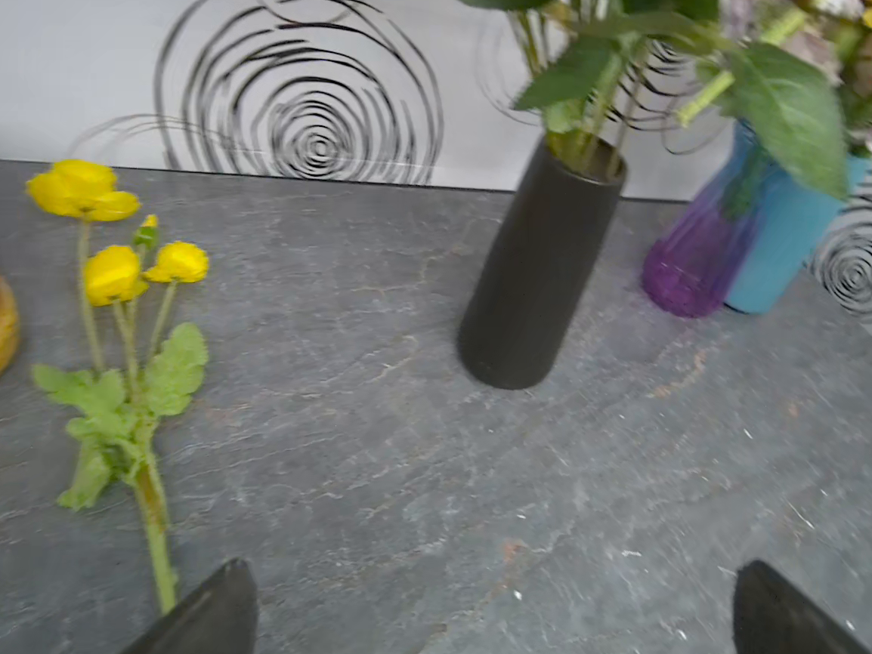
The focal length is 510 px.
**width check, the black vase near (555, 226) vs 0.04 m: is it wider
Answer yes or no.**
Yes

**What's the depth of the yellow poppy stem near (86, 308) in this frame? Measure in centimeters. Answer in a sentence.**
The distance between the lens and the yellow poppy stem near (86, 308) is 40.6 cm.

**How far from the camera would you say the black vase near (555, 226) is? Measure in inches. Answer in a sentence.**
The camera is separated from the black vase near (555, 226) by 14.4 in.

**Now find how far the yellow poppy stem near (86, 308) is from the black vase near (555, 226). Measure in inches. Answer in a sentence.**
Measured point to point, the black vase near (555, 226) and the yellow poppy stem near (86, 308) are 14.8 in apart.

